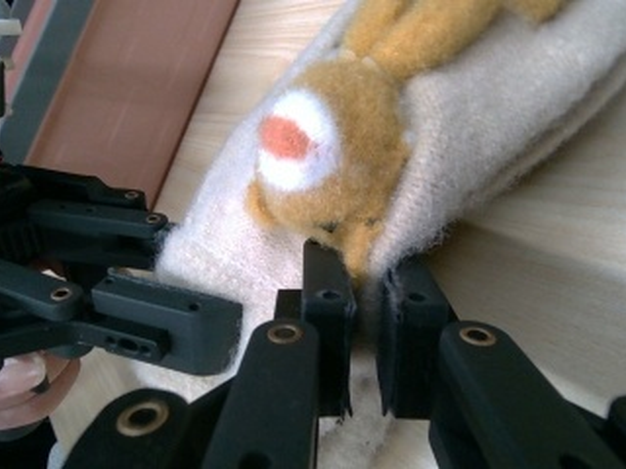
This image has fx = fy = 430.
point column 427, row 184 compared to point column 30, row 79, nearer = Point column 427, row 184
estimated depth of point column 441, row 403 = 0.070m
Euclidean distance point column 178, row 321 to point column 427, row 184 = 0.075m
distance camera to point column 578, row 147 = 0.115m
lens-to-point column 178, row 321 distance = 0.116m
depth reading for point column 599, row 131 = 0.112m
